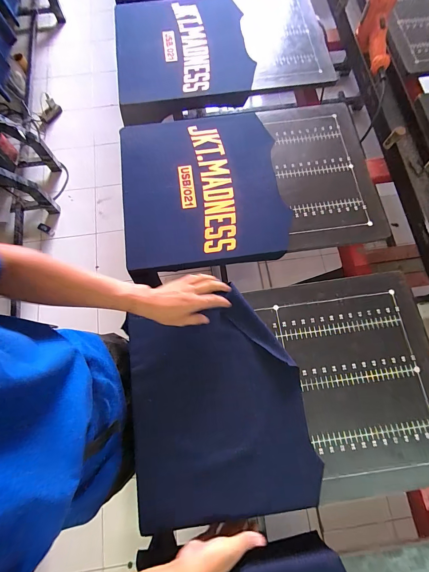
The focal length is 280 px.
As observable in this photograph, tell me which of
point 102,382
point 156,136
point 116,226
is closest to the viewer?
point 102,382

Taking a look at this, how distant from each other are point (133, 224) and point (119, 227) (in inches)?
44.23

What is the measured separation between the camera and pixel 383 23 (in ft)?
2.437

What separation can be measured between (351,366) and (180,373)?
0.339m

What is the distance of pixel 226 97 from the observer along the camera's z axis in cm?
81.3

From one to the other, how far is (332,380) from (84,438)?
0.446 m

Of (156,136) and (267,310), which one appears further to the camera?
(156,136)

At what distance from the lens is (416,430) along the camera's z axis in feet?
1.750

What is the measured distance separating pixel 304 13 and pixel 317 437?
121.3cm

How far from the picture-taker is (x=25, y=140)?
1593 mm

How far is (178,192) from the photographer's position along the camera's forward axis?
0.701 meters

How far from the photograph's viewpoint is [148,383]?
558 millimetres

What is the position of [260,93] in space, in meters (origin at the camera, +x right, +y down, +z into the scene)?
(0.129, -0.543, 0.797)

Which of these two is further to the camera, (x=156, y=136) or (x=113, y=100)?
(x=113, y=100)

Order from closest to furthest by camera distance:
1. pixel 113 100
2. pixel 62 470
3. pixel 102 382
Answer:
pixel 62 470, pixel 102 382, pixel 113 100

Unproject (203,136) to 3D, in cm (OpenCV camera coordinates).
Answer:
(-3.0, -39.2, 74.1)

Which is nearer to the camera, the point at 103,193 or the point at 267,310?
the point at 267,310

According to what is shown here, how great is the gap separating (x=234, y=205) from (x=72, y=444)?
0.554 meters

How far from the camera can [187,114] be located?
87.4 cm

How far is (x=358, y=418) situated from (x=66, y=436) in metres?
0.496

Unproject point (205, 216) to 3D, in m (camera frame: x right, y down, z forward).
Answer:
(-0.021, -0.165, 0.667)

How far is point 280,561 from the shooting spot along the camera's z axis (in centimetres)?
48.5

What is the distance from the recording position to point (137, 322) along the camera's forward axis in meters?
0.585
